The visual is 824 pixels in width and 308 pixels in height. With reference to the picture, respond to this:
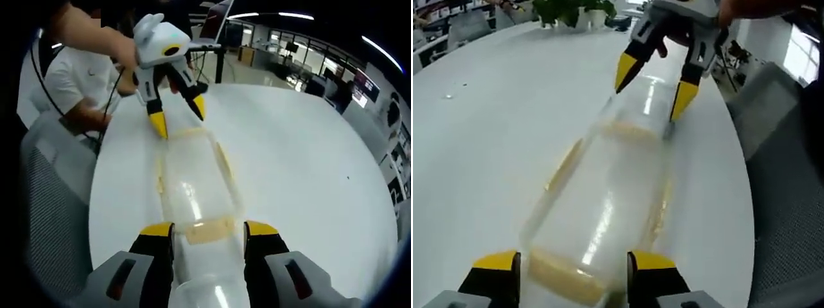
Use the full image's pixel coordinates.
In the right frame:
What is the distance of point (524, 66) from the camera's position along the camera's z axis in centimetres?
37.9

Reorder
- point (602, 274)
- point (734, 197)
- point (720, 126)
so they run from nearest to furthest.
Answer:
1. point (602, 274)
2. point (734, 197)
3. point (720, 126)

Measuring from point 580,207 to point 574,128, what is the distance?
0.114 metres

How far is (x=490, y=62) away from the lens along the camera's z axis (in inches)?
16.23

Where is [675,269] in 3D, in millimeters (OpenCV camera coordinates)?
(33, 59, 84)

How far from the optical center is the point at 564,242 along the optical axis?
141 mm

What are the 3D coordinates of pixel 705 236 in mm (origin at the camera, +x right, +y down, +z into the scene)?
(91, 79, 164)

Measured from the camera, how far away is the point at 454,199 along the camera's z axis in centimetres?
14.1

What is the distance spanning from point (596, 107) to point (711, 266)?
0.256 meters

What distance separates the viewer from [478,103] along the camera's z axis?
0.854 ft

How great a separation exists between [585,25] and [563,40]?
0.198m

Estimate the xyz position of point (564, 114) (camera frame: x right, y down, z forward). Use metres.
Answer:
(-0.076, -0.058, 0.259)

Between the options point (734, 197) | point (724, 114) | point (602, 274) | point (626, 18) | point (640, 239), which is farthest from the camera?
point (626, 18)

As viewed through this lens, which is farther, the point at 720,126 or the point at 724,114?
the point at 724,114

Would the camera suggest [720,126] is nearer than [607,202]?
No

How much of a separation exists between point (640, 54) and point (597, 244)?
20.5cm

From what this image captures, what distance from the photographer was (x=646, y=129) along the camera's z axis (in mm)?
260

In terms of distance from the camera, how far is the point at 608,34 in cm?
69.5

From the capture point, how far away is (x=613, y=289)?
4.73 inches

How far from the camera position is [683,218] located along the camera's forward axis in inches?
6.86

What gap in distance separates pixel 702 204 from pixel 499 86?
392 mm

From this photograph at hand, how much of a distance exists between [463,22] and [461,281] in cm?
270.5

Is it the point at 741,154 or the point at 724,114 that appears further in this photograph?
the point at 724,114
